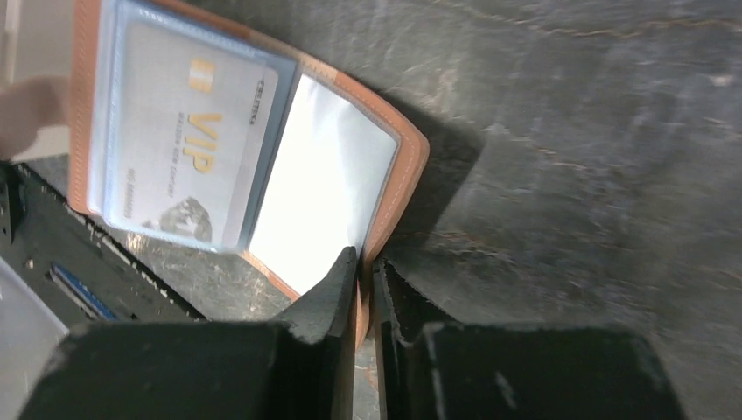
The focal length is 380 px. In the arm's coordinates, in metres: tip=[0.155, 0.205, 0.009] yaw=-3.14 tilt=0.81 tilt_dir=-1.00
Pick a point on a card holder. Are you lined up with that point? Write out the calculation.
Card holder: at (341, 201)
Spot straight below the gripper: (372, 249)
Error right in the image: about -0.011 m
Error up in the image: about 0.019 m
Image right, in the arm's axes = (cos(yaw), sin(yaw)) = (cos(-3.14), sin(-3.14)) = (-1.000, -0.002)
Image up, in the arm's axes = (-sin(yaw), cos(yaw)) = (0.002, -1.000)
Move = error right * image right + error up * image up = -0.011 * (-1.000, -0.002) + 0.019 * (0.002, -1.000) = (0.011, -0.019) m
Target = tip + move = (0.155, 0.205) + (0.011, -0.019) = (0.166, 0.186) m
Length of the move = sqrt(0.011^2 + (-0.019)^2) = 0.022 m
Lined up (within 0.02 m)? 0.022 >= 0.02, so no
